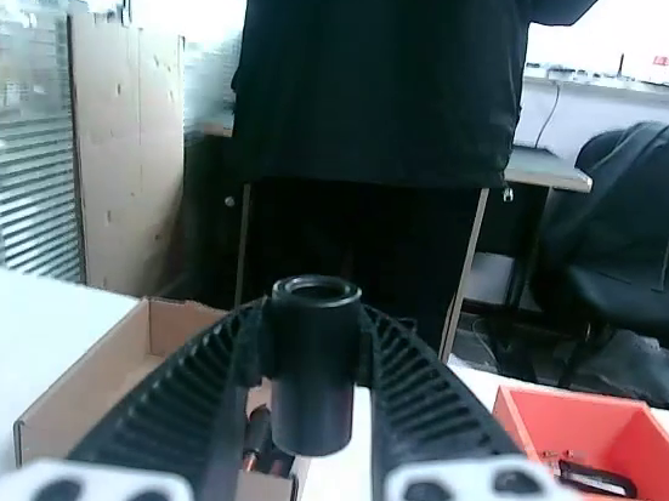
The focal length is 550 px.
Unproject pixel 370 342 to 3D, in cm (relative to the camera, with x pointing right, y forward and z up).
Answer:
(0.8, 12.3, -2.1)

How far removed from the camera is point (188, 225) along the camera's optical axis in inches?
61.67

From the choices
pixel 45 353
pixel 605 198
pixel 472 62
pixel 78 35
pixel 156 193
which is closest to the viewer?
pixel 45 353

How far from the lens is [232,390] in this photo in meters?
0.103

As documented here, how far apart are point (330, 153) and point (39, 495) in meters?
0.702

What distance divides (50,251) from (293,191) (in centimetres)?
53.2

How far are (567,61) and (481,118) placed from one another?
121.7cm

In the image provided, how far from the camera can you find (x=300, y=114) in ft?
2.453

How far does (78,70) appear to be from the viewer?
102.9cm

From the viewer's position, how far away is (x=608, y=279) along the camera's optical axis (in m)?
1.541

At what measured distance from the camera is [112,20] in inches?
43.77

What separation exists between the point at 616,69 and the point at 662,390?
99.5 cm

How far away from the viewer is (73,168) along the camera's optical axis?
3.549 feet

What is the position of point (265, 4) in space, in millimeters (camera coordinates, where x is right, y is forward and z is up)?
(-93, 729, 332)

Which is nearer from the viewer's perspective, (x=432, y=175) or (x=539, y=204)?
(x=432, y=175)

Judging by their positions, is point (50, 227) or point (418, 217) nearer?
point (418, 217)

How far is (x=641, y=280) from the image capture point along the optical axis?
1565 mm
